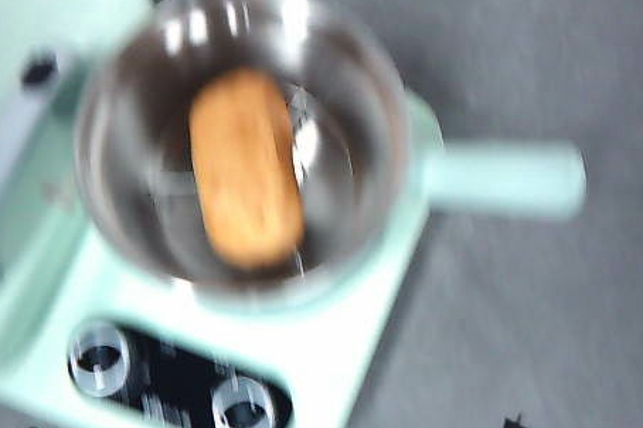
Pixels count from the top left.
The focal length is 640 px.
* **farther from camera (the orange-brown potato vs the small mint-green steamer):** small mint-green steamer
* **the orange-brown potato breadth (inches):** 2
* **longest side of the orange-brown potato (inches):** 4
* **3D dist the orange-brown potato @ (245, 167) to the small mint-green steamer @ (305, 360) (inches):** 5
